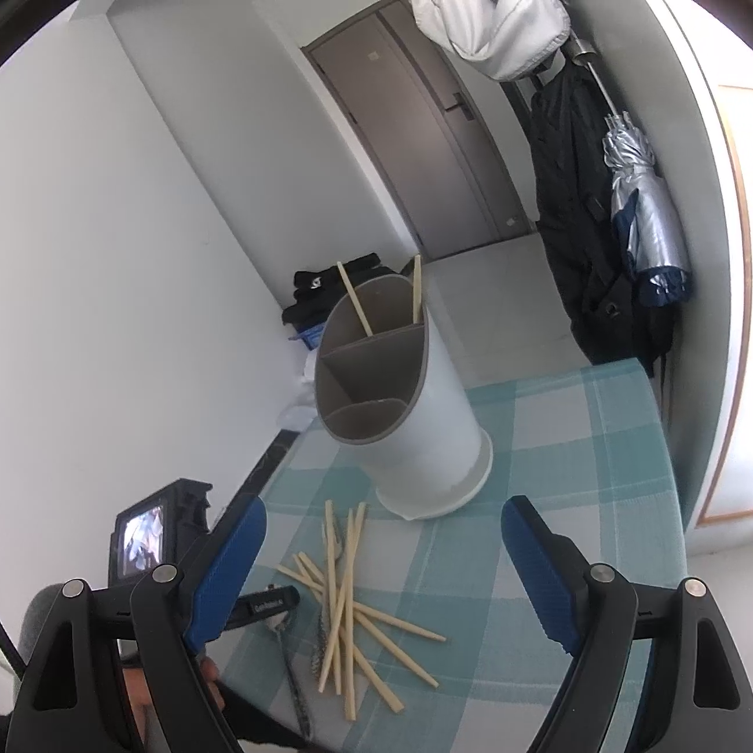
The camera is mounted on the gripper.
> From end to end, how long is the white utensil holder (inches)? Roughly is fine.
8 inches
> Planning a pinch grasp on the white utensil holder: how wide is it (inches)? Roughly is fine.
4 inches
> I want to know how far the white utensil holder is from the camera. (Unit: inches) Roughly is fine.
9 inches
